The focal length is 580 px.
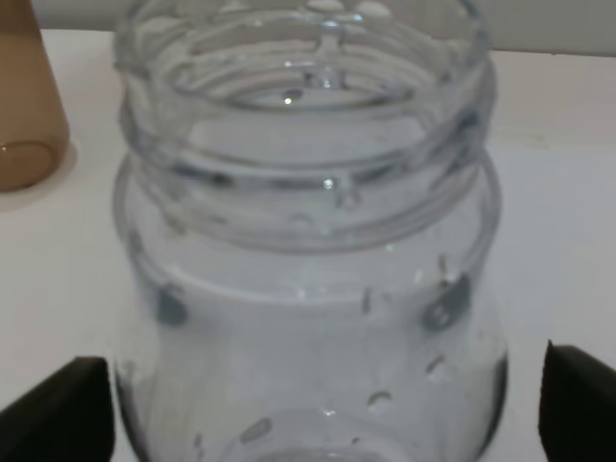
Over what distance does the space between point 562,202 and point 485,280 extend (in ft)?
0.22

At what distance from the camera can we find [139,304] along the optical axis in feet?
0.78

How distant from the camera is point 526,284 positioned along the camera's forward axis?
0.812ft

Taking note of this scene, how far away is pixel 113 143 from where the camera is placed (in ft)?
1.03

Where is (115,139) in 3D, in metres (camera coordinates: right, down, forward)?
(-0.104, -0.050, 0.317)

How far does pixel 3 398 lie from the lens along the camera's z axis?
0.21 meters

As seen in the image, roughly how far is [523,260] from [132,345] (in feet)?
0.55

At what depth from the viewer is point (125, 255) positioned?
0.26 metres

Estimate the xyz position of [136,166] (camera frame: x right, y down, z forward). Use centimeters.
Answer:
(-8.9, -3.4, 30.3)

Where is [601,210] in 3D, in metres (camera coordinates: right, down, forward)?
(0.137, -0.010, 0.279)

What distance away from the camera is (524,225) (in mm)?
271

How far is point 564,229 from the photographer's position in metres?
0.27

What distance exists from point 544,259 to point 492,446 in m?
0.09

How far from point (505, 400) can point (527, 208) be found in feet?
0.34

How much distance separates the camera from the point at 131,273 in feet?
0.82

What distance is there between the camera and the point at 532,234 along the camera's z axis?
10.53 inches
